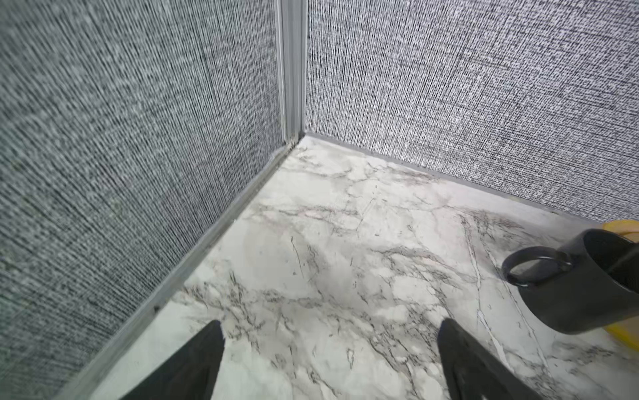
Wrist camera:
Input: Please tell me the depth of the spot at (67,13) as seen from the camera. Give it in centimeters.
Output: 16.3 cm
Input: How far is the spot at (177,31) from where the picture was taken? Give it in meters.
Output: 0.235 m
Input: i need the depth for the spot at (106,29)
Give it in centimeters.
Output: 18.4 cm
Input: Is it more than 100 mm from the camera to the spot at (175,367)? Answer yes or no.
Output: no
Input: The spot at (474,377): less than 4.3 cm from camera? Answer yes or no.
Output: no
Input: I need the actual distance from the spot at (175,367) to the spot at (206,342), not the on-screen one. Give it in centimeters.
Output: 1.5 cm
